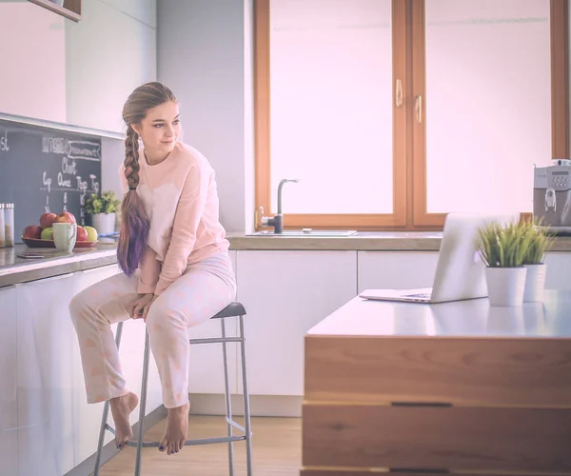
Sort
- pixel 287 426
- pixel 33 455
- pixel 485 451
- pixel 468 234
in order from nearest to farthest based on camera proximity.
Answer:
pixel 485 451, pixel 468 234, pixel 33 455, pixel 287 426

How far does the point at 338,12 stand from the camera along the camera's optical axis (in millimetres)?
4434

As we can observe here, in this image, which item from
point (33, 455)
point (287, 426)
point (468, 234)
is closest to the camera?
point (468, 234)

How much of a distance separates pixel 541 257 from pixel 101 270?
168 centimetres

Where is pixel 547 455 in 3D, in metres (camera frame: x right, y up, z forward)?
(0.51, -0.42, 1.58)

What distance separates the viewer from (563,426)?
1.58 m

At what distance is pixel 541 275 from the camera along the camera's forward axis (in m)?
2.23

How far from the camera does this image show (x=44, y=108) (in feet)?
10.3

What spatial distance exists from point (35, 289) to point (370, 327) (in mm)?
1296

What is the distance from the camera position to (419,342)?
5.36ft

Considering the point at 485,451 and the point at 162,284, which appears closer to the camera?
the point at 485,451

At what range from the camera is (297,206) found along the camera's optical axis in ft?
14.8

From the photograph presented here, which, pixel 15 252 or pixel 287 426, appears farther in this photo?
pixel 287 426

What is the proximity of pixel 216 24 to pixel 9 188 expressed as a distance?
1.53 metres

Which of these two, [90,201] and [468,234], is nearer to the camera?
[468,234]

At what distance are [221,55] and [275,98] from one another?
1.31 ft

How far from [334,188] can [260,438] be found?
1468 millimetres

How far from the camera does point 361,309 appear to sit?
2.10m

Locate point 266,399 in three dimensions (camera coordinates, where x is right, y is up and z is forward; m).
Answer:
(-0.09, -0.81, 4.08)

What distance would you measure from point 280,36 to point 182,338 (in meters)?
2.43

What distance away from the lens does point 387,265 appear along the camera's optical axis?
3.82 metres

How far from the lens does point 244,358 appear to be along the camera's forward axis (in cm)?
298

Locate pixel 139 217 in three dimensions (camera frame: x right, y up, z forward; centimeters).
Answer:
(-49, 7, 273)
